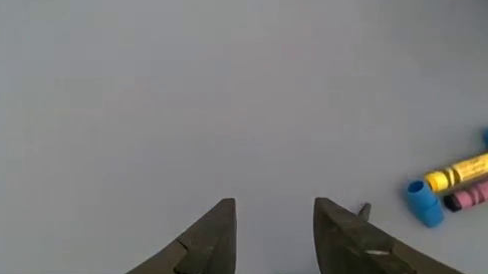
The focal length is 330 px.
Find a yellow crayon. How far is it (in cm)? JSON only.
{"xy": [475, 167], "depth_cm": 14.9}
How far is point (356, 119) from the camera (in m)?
0.16
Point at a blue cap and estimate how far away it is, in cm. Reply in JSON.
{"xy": [424, 204], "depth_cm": 14.5}
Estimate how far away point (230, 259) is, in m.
0.09
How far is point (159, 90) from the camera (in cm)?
15.4
